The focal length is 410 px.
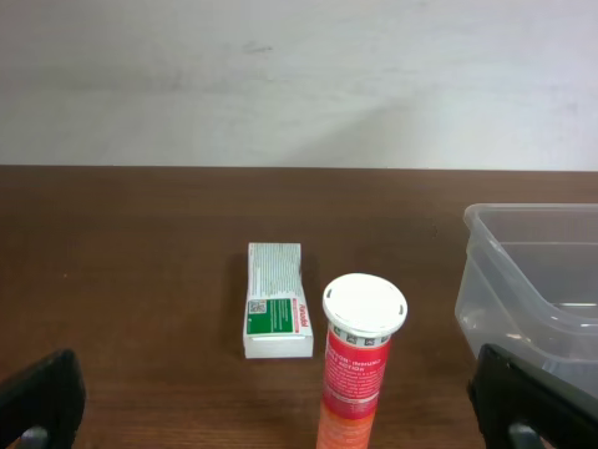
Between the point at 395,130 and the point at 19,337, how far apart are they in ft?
1.708

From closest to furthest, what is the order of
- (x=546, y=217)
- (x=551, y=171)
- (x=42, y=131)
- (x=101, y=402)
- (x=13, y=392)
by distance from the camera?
(x=13, y=392), (x=101, y=402), (x=546, y=217), (x=42, y=131), (x=551, y=171)

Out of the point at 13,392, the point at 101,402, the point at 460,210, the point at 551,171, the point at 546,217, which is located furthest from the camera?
the point at 551,171

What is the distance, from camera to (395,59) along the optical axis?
55.3 cm

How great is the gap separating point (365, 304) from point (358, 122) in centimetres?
47.2

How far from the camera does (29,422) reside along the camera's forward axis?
0.240ft

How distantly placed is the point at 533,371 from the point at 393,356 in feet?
0.815

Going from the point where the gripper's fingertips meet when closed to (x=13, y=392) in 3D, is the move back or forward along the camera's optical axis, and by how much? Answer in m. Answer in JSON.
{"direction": "back", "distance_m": 0.025}

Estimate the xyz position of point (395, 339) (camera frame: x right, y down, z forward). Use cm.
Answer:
(7.8, 9.3, 33.0)

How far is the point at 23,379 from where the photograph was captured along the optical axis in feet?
0.244

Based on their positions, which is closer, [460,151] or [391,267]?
[391,267]

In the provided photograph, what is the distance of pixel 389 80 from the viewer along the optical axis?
22.30 inches

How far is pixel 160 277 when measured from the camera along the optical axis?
1.264ft

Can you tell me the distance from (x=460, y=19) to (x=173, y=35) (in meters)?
0.375

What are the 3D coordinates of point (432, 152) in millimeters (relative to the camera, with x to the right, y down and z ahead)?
(202, -109, 622)

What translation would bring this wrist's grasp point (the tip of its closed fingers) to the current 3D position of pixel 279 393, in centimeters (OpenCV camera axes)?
(-0.8, 8.4, 18.7)

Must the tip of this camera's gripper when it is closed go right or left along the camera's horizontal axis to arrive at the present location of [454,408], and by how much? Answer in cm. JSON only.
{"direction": "right", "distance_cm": 11.1}

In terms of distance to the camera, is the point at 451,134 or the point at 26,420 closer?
the point at 26,420

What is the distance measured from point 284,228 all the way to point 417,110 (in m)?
0.279

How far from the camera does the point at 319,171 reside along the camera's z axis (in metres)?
0.616

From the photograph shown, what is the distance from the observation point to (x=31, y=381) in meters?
0.075

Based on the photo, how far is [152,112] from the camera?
1.885 feet

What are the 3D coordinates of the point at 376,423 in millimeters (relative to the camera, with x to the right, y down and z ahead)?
(51, 131, 267)

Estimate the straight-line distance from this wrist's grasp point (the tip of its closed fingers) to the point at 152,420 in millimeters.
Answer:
210

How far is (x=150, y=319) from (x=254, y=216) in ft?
0.638

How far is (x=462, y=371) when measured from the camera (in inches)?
12.05

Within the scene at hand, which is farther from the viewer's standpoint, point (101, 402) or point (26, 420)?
point (101, 402)
